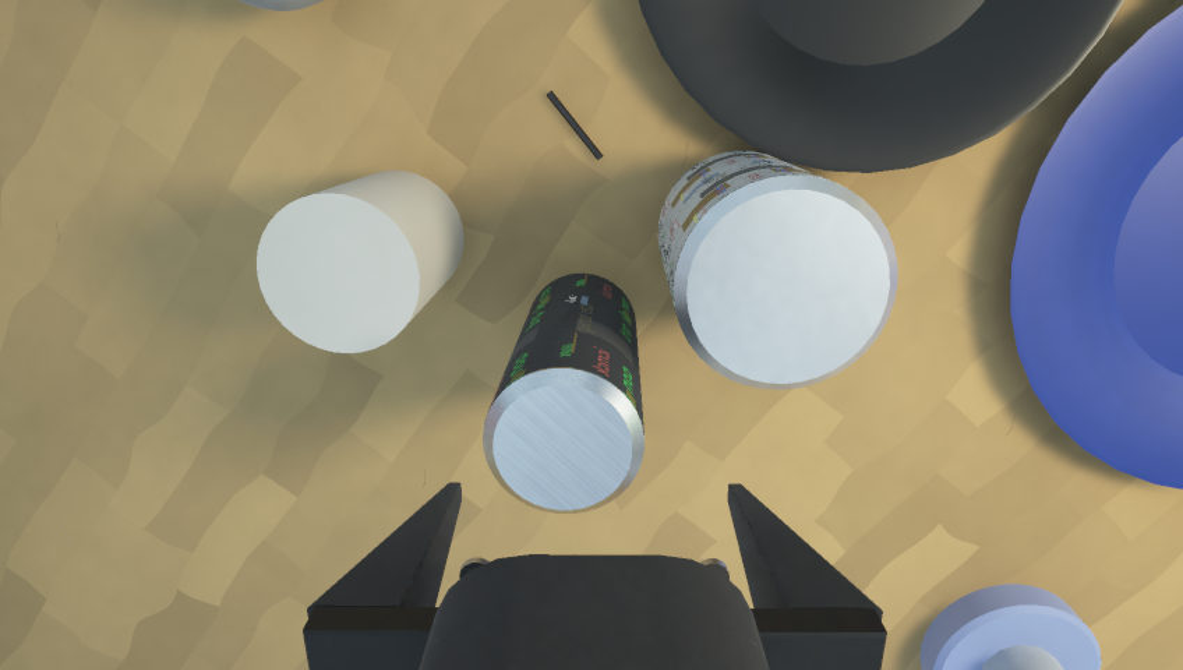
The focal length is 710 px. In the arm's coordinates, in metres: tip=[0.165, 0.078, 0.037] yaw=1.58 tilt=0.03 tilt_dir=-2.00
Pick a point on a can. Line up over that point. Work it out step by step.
Can: at (569, 401)
Where the gripper would land: (601, 380)
Offset right in the image ≈ -0.009 m
Offset up in the image ≈ -0.006 m
Image right, in the arm's axes = (cos(yaw), sin(yaw)) = (cos(1.58), sin(1.58)) = (-0.009, 1.000)
Image up, in the arm's axes = (-sin(yaw), cos(yaw)) = (-1.000, -0.009)
Move = offset right × image right + offset up × image up = -0.009 × (-0.009, 1.000) + (-0.006) × (-1.000, -0.009) = (0.006, -0.009) m
Goal = tip + move = (0.165, 0.078) + (0.006, -0.009) = (0.171, 0.069) m
Length of the move = √(0.006² + (-0.009)²) = 0.011 m
Already lined up (within 0.02 m)? 0.011 < 0.02, so yes
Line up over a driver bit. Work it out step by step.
Driver bit: at (574, 124)
Where the gripper would land: (601, 380)
Offset right in the image ≈ -0.015 m
Offset up in the image ≈ 0.072 m
Image right, in the arm's axes = (cos(yaw), sin(yaw)) = (cos(1.58), sin(1.58)) = (-0.009, 1.000)
Image up, in the arm's axes = (-sin(yaw), cos(yaw)) = (-1.000, -0.009)
Move = offset right × image right + offset up × image up = -0.015 × (-0.009, 1.000) + 0.072 × (-1.000, -0.009) = (-0.072, -0.016) m
Goal = tip + move = (0.165, 0.078) + (-0.072, -0.016) = (0.093, 0.062) m
Length of the move = √((-0.072)² + (-0.016)²) = 0.074 m
Already lined up (within 0.02 m)? 0.074 ≥ 0.02, so no
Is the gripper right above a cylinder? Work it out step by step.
Cylinder: at (359, 258)
Where the gripper would land: (601, 380)
Offset right in the image ≈ -0.092 m
Offset up in the image ≈ 0.028 m
Image right, in the arm's axes = (cos(yaw), sin(yaw)) = (cos(1.58), sin(1.58)) = (-0.009, 1.000)
Image up, in the arm's axes = (-sin(yaw), cos(yaw)) = (-1.000, -0.009)
Move = offset right × image right + offset up × image up = -0.092 × (-0.009, 1.000) + 0.028 × (-1.000, -0.009) = (-0.027, -0.092) m
Goal = tip + move = (0.165, 0.078) + (-0.027, -0.092) = (0.138, -0.014) m
Length of the move = √((-0.027)² + (-0.092)²) = 0.096 m
Lined up (within 0.02 m)? 0.096 ≥ 0.02, so no
